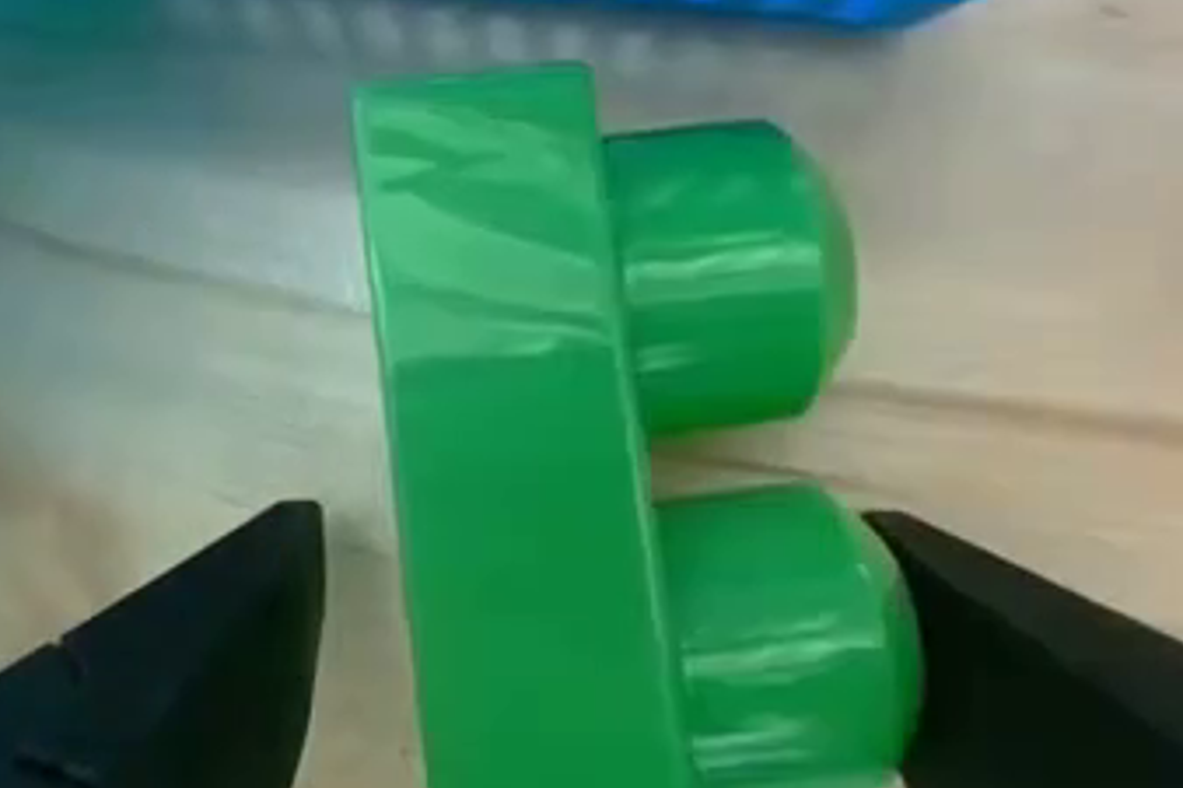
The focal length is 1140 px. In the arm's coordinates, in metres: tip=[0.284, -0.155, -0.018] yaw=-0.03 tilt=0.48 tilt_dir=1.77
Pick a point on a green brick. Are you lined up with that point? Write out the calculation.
Green brick: at (586, 530)
Going straight down, the gripper lands at: (596, 550)
Offset right in the image ≈ 0.000 m
Offset up in the image ≈ 0.003 m
Image right, in the arm's axes = (cos(yaw), sin(yaw)) = (cos(-0.03), sin(-0.03)) = (1.000, -0.030)
Image up, in the arm's axes = (-sin(yaw), cos(yaw)) = (0.030, 1.000)
Move = offset right * image right + offset up * image up = 0.000 * (1.000, -0.030) + 0.003 * (0.030, 1.000) = (0.000, 0.003) m
Goal = tip + move = (0.284, -0.155) + (0.000, 0.003) = (0.284, -0.152) m
Length of the move = sqrt(0.000^2 + 0.003^2) = 0.003 m
Lined up (within 0.02 m)? 0.003 < 0.02, so yes
